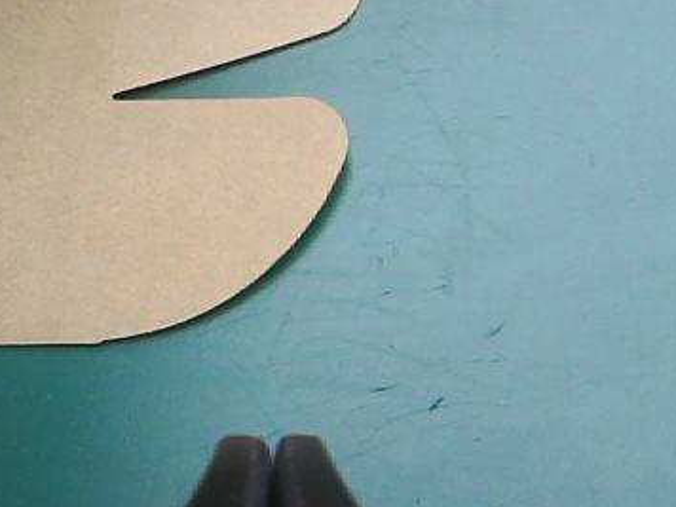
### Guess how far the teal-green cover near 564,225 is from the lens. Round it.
~34 centimetres

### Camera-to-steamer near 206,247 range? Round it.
Not in this picture

